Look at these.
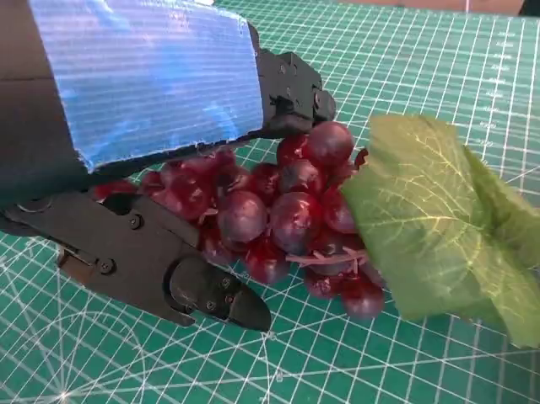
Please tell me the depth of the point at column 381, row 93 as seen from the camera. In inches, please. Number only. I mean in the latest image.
8.9
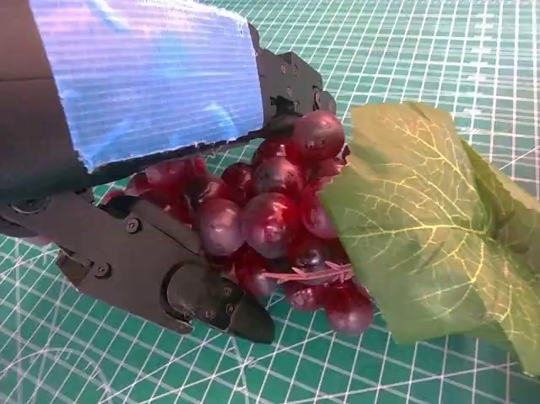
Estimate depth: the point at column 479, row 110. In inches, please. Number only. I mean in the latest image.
7.2
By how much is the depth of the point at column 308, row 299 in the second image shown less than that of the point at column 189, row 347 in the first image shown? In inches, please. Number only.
1.3
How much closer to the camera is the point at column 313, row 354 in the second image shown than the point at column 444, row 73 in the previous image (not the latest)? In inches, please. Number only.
4.2
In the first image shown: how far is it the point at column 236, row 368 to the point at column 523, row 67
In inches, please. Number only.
10.3
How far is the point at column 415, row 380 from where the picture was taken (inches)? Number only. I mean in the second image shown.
4.5
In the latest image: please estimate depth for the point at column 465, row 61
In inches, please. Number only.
8.3
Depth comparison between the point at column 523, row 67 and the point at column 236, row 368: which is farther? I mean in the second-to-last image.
point at column 523, row 67
